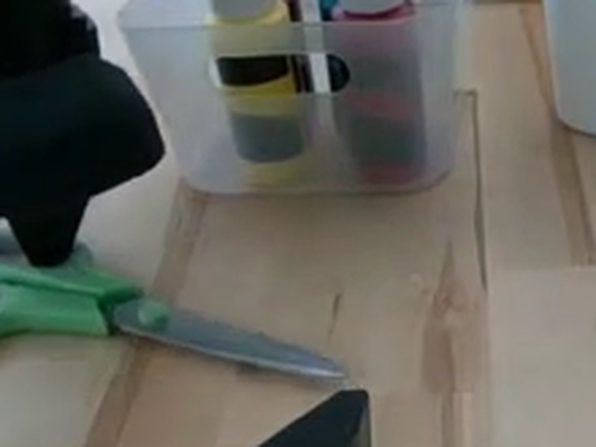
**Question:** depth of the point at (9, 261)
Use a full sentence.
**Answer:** Relative to the camera, the point at (9, 261) sits at a depth of 37.9 cm.

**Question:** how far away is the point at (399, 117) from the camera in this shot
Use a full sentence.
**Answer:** The photo places the point at (399, 117) at a depth of 36.5 cm.

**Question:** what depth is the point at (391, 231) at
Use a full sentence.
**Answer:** The depth of the point at (391, 231) is 36.2 cm.

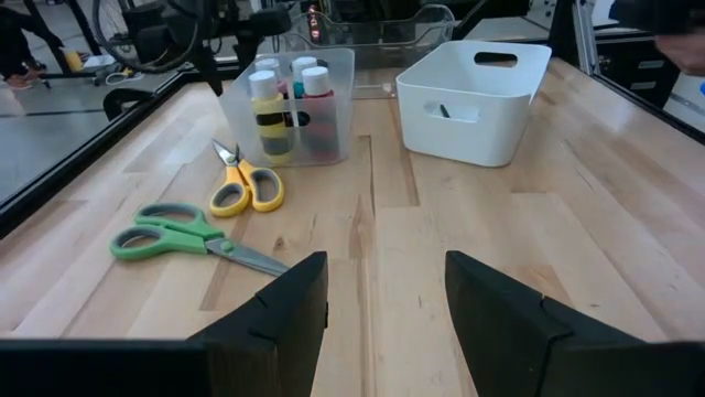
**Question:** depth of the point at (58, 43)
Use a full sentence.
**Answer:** Relative to the camera, the point at (58, 43) sits at a depth of 348.8 cm.

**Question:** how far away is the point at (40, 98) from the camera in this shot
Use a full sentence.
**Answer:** The photo places the point at (40, 98) at a depth of 337.9 cm.

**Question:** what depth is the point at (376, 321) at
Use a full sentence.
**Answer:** The depth of the point at (376, 321) is 24.1 cm.

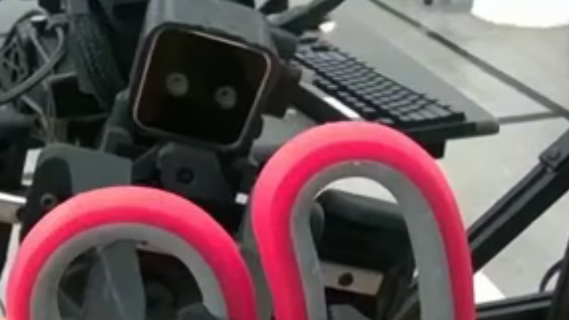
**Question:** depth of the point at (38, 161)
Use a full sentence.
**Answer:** Relative to the camera, the point at (38, 161) sits at a depth of 19.2 cm.

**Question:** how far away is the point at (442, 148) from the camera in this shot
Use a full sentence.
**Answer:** The photo places the point at (442, 148) at a depth of 83.0 cm.

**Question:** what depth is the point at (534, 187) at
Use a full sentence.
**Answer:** The depth of the point at (534, 187) is 47.2 cm.

